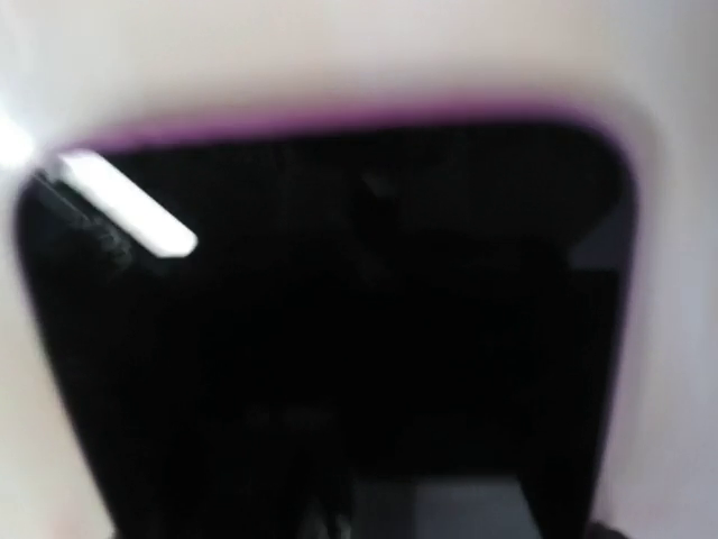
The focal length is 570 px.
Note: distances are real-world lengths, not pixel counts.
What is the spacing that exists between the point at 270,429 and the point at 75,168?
43 millimetres

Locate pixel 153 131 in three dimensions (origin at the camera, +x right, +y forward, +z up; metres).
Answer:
(-0.023, 0.064, 0.016)

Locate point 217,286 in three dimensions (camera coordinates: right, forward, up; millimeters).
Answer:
(-17, 71, -2)

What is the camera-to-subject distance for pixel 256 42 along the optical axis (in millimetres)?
60

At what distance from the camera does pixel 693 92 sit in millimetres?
61

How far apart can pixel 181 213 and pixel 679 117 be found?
62mm

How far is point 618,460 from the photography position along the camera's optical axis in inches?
3.19

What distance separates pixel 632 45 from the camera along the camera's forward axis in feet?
0.195

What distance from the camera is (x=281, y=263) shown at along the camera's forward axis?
0.071m

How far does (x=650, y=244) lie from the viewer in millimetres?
69

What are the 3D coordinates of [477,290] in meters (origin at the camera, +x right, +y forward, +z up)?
(0.015, 0.070, -0.003)

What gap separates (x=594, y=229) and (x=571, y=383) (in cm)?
2.2

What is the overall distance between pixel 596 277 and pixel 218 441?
5.6 cm

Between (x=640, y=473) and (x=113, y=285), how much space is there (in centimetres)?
8.4

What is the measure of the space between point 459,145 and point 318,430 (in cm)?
4.3

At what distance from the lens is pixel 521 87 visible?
0.204 ft

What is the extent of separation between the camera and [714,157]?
2.55 inches

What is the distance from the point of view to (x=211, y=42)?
60 millimetres
